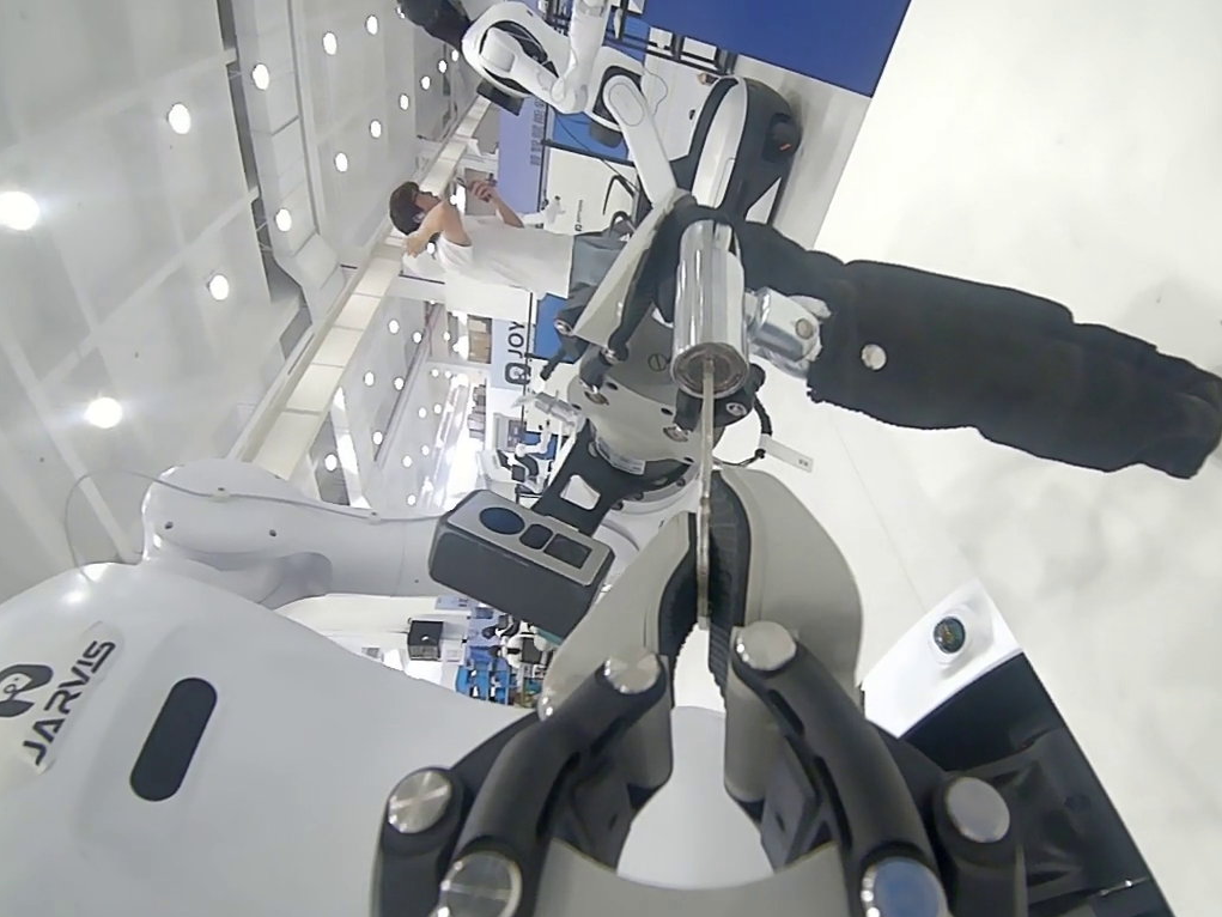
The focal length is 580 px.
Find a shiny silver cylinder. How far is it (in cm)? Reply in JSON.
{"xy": [707, 305], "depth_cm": 15.3}
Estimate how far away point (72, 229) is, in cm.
313.7
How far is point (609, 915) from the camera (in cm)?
5.8
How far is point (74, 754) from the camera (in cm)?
26.2
